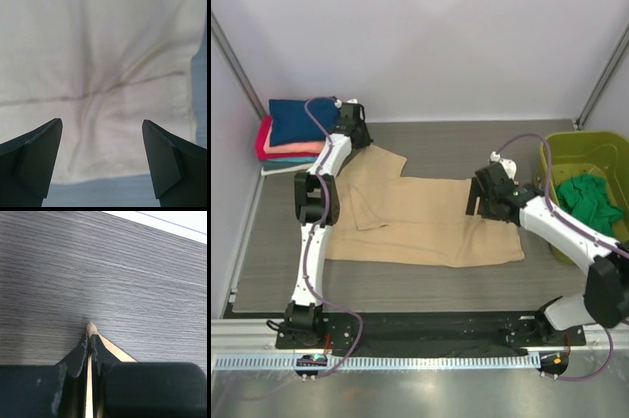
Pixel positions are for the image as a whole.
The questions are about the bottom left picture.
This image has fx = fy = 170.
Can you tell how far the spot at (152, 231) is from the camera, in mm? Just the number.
161
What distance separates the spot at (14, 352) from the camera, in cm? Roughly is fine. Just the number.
14
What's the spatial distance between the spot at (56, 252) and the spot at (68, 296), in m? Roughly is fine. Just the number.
0.04
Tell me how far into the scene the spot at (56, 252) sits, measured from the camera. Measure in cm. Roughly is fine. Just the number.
14
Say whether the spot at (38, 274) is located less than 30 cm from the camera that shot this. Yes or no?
yes
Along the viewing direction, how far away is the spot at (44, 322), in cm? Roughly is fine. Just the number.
14
